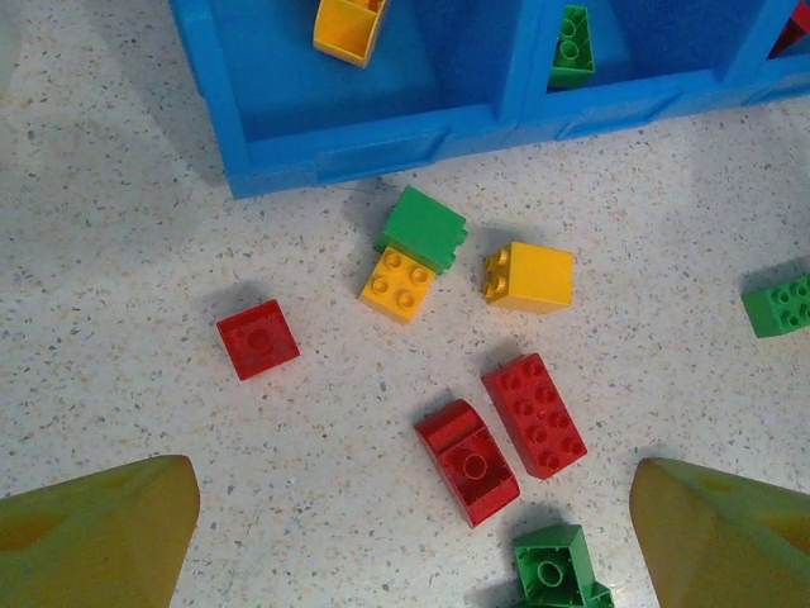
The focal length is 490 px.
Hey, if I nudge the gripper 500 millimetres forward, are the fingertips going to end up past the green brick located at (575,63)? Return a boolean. true
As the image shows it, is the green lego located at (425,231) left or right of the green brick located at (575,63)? left
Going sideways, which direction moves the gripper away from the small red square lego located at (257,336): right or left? right
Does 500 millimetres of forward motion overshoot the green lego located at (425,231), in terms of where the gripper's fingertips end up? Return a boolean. true
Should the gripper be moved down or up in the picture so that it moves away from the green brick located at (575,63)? down
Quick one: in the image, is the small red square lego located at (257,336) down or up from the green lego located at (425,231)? down
